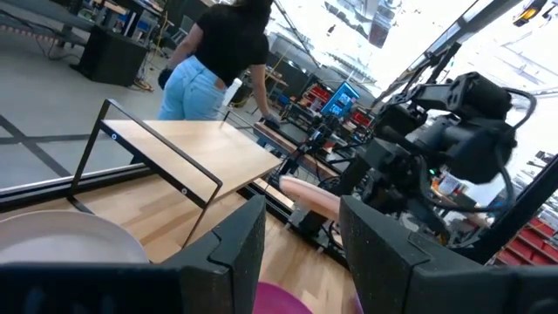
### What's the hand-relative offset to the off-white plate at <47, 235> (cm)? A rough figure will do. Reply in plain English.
Approximately 32 centimetres to the left, 16 centimetres down and 21 centimetres forward.

